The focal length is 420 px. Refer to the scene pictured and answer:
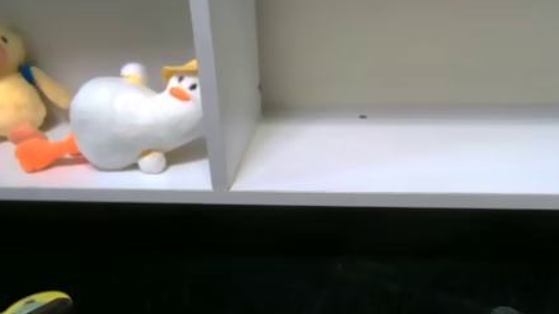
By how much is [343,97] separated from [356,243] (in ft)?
0.552

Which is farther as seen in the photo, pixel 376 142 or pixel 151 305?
pixel 376 142

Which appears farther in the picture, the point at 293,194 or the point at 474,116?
the point at 474,116

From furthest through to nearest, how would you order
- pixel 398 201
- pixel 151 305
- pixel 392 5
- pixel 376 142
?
pixel 392 5
pixel 376 142
pixel 151 305
pixel 398 201

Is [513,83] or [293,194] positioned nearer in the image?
[293,194]

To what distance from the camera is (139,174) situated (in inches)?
13.49

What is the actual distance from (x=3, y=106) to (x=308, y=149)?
11.41 inches

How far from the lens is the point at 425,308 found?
321 mm

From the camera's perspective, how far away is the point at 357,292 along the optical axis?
13.44 inches

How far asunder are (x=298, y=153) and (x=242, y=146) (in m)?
0.050

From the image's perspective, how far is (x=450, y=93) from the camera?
458 mm

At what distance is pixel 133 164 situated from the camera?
35.3 cm

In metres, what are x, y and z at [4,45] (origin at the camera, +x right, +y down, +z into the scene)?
(-0.259, -0.105, 0.403)

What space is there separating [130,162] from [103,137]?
1.19 inches

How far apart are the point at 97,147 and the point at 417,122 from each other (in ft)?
0.997

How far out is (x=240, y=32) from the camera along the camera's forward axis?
1.232 feet

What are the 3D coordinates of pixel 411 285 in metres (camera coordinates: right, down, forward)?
(0.110, 0.107, 0.345)

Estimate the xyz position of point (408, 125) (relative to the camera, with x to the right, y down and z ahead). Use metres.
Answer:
(0.132, -0.032, 0.431)

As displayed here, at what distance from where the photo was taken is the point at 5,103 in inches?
15.76

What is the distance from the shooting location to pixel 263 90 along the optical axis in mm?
479

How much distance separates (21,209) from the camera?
49.8 cm

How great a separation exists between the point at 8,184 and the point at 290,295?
0.241 meters

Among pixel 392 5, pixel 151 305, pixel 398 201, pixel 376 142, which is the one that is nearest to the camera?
pixel 398 201
